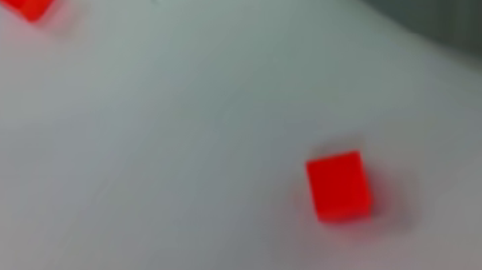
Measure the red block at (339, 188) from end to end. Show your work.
Physical size ~ 2.0 cm
Endpoints: (332, 154), (346, 222)
Apparent size = sqrt((346 - 332)**2 + (222 - 154)**2) = 69 px
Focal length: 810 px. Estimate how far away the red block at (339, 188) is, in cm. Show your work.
Depth = focal length * physical size / apparent size = 810 * 2.0 / 69 = 23.5 cm
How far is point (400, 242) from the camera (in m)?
0.23
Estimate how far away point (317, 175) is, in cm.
23.0
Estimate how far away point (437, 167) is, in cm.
23.7
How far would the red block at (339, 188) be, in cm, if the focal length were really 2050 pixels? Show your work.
Depth = focal length * physical size / apparent size = 2050 * 2.0 / 69 = 59.4 cm
